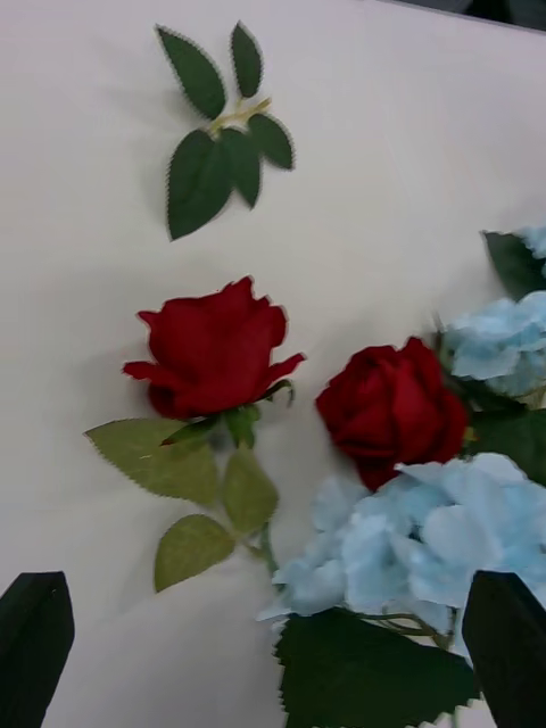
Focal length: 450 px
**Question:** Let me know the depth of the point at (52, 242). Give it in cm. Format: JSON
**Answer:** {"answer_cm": 24.0}

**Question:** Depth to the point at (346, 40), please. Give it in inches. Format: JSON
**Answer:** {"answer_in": 15.4}

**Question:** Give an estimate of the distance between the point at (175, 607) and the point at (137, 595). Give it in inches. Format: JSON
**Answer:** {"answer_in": 0.8}

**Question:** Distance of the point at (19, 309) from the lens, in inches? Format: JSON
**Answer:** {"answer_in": 8.9}

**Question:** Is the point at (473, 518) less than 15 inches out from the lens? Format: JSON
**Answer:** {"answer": true}

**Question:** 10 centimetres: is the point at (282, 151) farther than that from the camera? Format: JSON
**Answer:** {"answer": true}

